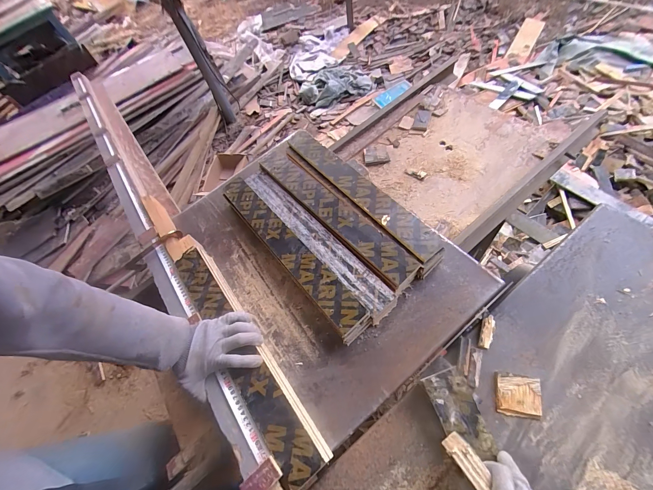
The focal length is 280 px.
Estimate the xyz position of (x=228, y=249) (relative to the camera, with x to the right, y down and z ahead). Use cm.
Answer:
(-25.1, 1.1, 72.3)

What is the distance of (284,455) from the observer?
0.43 metres

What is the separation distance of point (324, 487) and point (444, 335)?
1.071ft

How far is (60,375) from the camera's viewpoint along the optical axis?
145.2 cm

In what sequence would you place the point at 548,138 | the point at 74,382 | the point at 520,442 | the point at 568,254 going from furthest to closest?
the point at 74,382
the point at 548,138
the point at 568,254
the point at 520,442

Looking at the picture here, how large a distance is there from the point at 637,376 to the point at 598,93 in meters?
1.84

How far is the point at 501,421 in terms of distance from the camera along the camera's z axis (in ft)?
1.48

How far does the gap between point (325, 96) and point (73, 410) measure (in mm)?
2246

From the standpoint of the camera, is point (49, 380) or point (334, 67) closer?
point (49, 380)

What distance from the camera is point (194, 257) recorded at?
2.135 ft

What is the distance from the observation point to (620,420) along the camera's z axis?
0.43 metres

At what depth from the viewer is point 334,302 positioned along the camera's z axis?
0.54 m

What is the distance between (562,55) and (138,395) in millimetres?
3155

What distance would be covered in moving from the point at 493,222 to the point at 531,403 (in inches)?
15.77

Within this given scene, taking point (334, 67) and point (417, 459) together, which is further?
point (334, 67)

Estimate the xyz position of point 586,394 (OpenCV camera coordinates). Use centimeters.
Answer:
(41.5, 23.9, 44.9)

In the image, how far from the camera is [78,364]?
4.918 ft

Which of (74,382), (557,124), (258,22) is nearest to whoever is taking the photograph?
(557,124)

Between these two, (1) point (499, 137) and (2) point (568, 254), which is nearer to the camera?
(2) point (568, 254)

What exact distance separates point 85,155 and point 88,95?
0.78 metres

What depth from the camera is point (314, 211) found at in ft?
2.17

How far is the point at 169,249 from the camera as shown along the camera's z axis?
0.68 metres

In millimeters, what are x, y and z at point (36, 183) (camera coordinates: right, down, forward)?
(-1730, -368, 1676)
